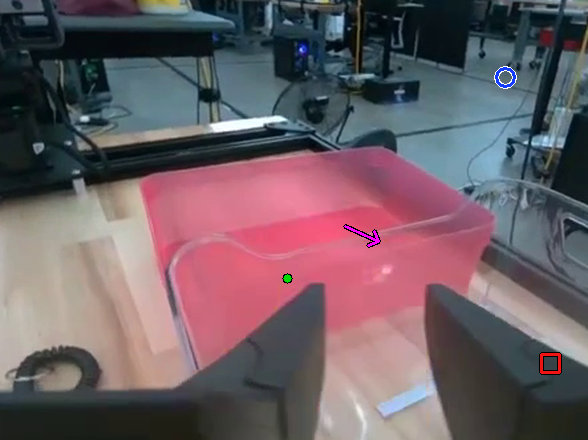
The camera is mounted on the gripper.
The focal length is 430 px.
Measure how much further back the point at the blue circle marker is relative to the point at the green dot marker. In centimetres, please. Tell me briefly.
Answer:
By about 475.0 centimeters.
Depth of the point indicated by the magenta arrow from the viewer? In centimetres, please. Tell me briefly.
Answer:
About 28.1 centimeters from the camera.
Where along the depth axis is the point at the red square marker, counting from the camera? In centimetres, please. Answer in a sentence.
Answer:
I'd say 6.2 centimeters.
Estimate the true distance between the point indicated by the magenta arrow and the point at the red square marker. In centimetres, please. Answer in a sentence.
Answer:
That's roughly 22.0 centimeters.
